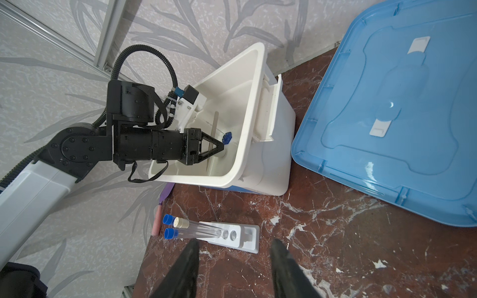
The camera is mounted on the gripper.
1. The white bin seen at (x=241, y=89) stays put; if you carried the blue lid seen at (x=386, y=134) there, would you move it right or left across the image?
Left.
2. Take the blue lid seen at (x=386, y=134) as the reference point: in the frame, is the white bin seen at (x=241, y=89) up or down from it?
Up.
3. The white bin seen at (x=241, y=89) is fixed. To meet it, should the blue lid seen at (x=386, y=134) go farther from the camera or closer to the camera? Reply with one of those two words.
Farther.
